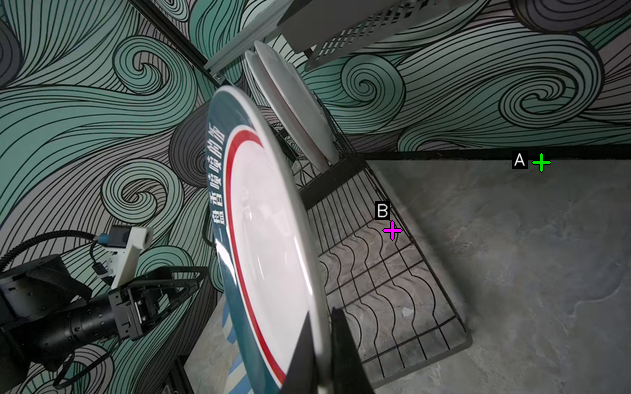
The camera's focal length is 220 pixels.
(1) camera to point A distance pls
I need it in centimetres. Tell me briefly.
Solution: That's 38.8 cm.
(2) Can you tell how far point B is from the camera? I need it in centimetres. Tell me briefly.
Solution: That's 47.1 cm.
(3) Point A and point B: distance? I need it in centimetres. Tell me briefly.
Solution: Best guess: 27.8 cm.
